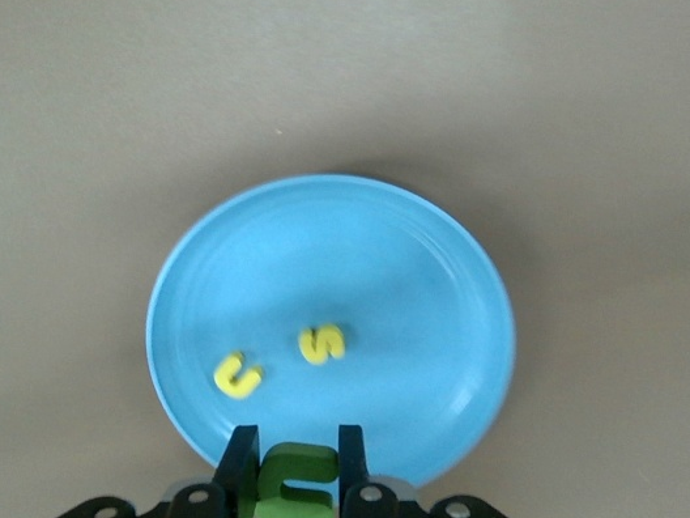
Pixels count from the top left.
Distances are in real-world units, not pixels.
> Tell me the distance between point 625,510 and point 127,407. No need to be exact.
0.33 metres
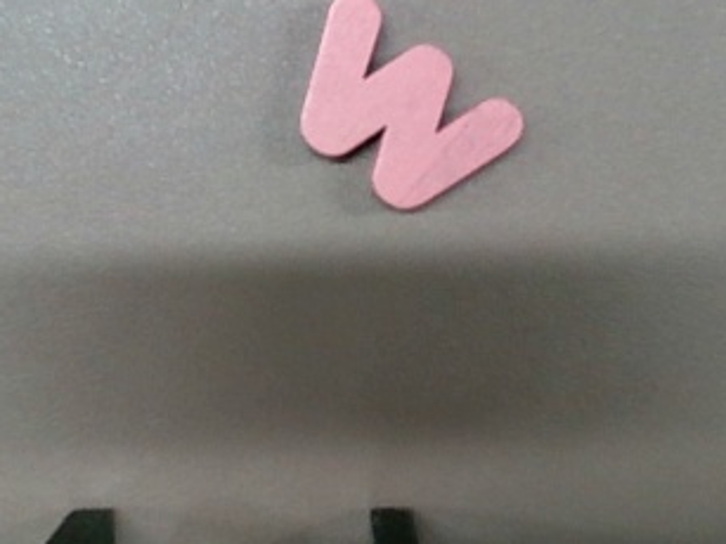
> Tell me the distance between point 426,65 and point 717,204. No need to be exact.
0.06 metres
